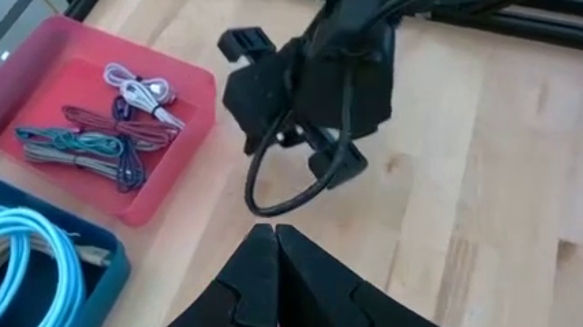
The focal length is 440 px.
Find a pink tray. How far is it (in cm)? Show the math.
Position in the image: (45, 78)
Endpoints: (49, 179), (129, 42)
Apparent span = sqrt((129 - 49)^2 + (179 - 42)^2) = 159 px
Actual span: about 19.0 cm
Distance from the camera = focal length * actual span / apparent span = 440 * 19.0 / 159 = 52.6 cm
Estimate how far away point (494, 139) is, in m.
0.483
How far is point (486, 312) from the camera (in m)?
0.401
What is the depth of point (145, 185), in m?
0.444
